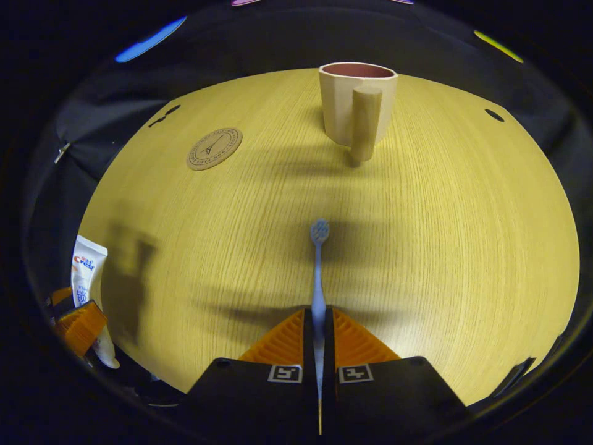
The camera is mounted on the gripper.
(1) The toothbrush located at [318, 271] vs the cup located at [356, 102]: is the first one farther from the camera?
Solution: yes
(2) The spot at [357, 96] vs the counter located at [445, 248]: is the first one farther from the camera?
Solution: no
(3) The spot at [202, 282] vs the spot at [203, 226]: is the first one farther from the camera?
Solution: no
(4) The spot at [250, 161] vs the spot at [416, 329]: is the first one farther from the camera?
Solution: yes
(5) The spot at [434, 287] vs the spot at [157, 308]: is the first one farther from the camera?
Solution: no
(6) distance from the toothbrush located at [318, 271] to the spot at [416, 329] in cm? No need to be exact.
Solution: around 10 cm
